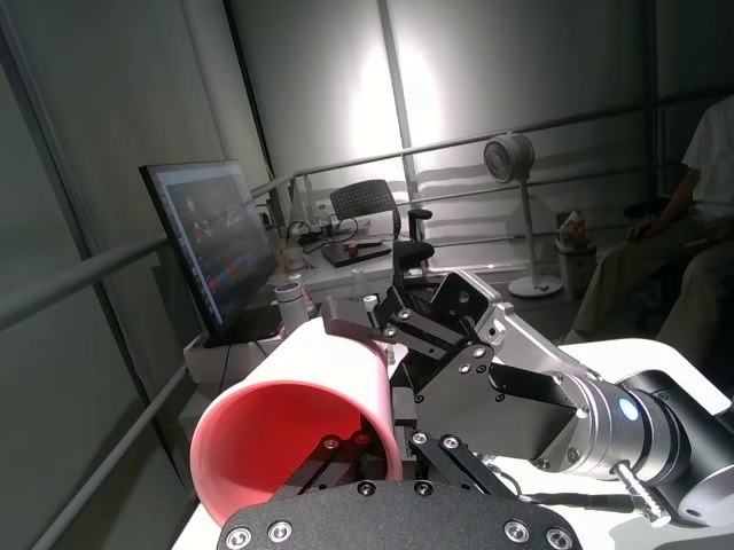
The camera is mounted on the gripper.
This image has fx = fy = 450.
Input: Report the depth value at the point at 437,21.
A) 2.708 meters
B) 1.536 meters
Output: A
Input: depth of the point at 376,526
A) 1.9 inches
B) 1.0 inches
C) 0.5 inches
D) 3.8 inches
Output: D
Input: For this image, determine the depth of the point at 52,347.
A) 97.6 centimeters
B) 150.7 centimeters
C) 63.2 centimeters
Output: A
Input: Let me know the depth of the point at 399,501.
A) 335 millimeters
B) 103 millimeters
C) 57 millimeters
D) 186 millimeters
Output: B
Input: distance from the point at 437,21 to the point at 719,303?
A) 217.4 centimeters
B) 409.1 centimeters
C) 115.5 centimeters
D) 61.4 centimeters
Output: A
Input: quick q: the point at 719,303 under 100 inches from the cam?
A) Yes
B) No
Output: A
